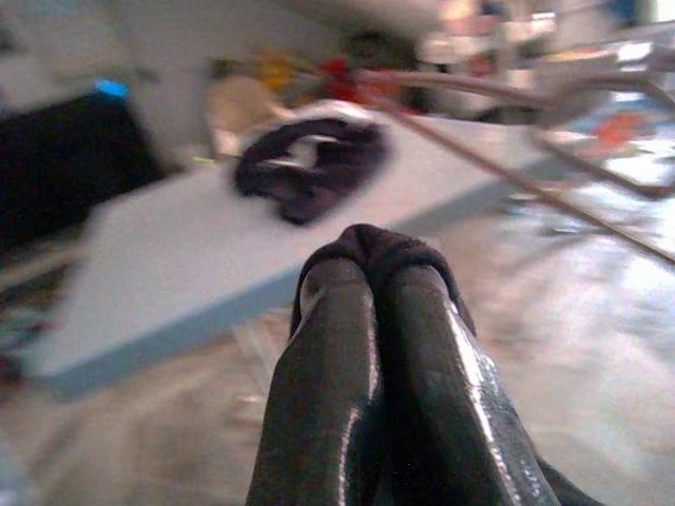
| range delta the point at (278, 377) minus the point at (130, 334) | -371 millimetres |
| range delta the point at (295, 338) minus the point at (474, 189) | -464 millimetres |
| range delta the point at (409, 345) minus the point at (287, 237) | -478 millimetres |
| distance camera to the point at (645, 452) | 862 millimetres |
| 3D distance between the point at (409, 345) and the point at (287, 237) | 485 millimetres |
